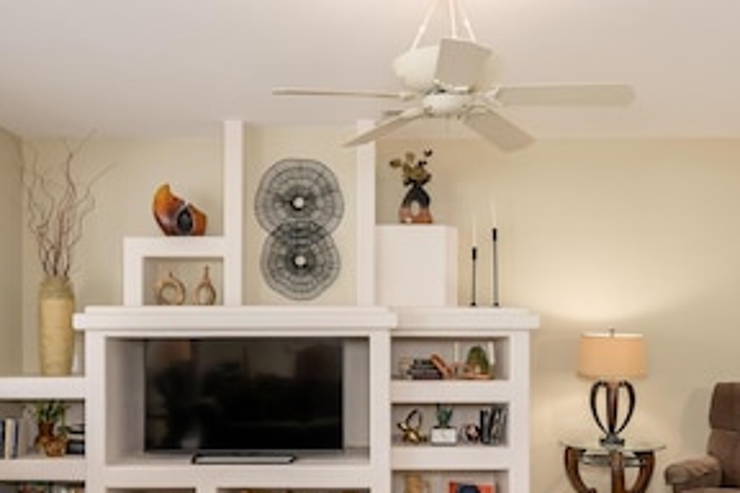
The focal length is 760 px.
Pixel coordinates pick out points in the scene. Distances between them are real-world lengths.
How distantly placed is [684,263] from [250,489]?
3.19 m

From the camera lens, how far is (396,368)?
487 centimetres

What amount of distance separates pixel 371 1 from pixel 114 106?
6.77ft

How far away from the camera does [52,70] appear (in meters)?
3.93

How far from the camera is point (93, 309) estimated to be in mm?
4456

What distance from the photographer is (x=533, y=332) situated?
498 cm

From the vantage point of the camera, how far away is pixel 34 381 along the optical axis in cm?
447

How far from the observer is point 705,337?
5.00 metres

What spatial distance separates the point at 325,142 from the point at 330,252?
71cm

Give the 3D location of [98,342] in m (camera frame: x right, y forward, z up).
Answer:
(-1.59, 4.43, -0.58)

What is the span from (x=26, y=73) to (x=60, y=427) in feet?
6.84

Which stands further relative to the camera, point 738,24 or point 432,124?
point 432,124

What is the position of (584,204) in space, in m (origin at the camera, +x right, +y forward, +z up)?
(1.43, 5.12, 0.26)

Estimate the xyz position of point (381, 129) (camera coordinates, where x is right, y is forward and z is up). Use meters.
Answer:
(0.05, 3.07, 0.45)

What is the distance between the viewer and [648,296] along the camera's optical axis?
5045 mm

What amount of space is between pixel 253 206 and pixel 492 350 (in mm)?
1798

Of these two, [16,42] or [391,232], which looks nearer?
[16,42]

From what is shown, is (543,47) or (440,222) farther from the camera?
(440,222)

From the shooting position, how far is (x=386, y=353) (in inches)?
174

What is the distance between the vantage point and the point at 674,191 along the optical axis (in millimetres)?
5124

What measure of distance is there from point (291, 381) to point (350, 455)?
1.91ft
